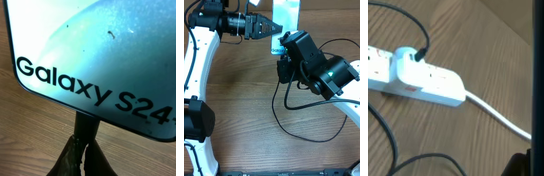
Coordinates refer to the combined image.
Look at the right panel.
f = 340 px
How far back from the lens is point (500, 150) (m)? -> 0.655
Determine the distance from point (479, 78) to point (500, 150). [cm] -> 16.1
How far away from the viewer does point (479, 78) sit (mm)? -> 734
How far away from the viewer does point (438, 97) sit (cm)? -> 59.6
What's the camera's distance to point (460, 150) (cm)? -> 59.0
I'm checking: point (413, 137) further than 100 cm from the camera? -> No
